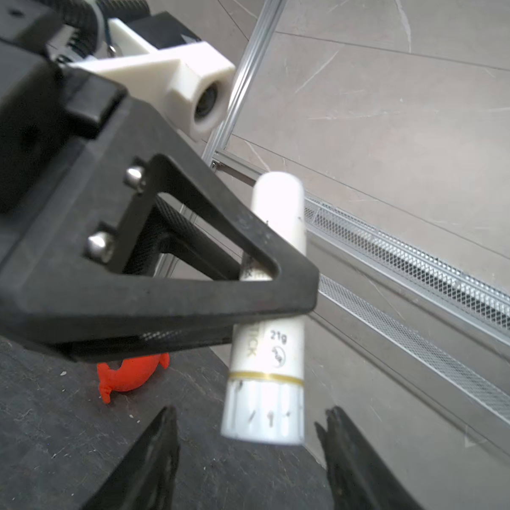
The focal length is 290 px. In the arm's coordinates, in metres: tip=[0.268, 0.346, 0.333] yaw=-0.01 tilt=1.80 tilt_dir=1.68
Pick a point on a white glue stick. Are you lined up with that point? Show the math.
White glue stick: at (264, 406)
Going straight down, the gripper lands at: (250, 418)
Offset right in the picture ≈ -0.002 m
Offset up in the picture ≈ -0.009 m (measured parallel to the ground, though from here the point appears above the landing spot)
Picture right, in the arm's axes = (cos(yaw), sin(yaw)) = (cos(-0.01), sin(-0.01)) = (1.000, -0.010)
Picture up, in the arm's axes = (-sin(yaw), cos(yaw)) = (0.010, 1.000)
Move = offset right × picture right + offset up × picture up = -0.002 × (1.000, -0.010) + (-0.009) × (0.010, 1.000) = (-0.002, -0.009) m
New position = tip + move = (0.268, 0.346) + (-0.002, -0.009) = (0.266, 0.337) m
Length of the move = √((-0.002)² + (-0.009)²) = 0.009 m
Lined up (within 0.02 m)? 0.009 < 0.02, so yes
